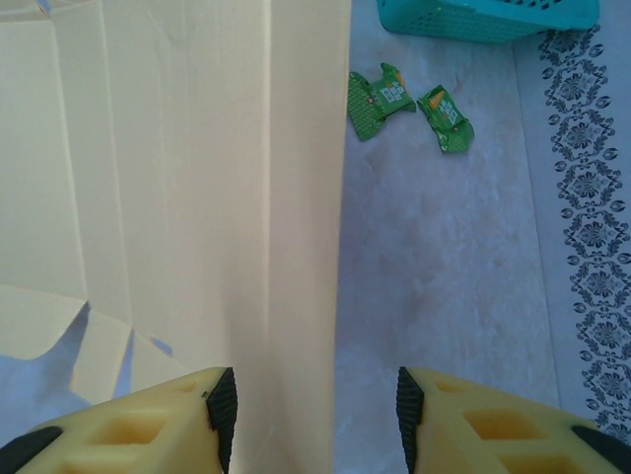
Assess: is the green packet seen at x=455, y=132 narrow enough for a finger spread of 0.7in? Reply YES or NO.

NO

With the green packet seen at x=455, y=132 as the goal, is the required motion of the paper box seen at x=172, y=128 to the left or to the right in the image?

Right

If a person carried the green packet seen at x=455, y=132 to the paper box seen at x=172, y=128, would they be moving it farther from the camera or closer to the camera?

Closer

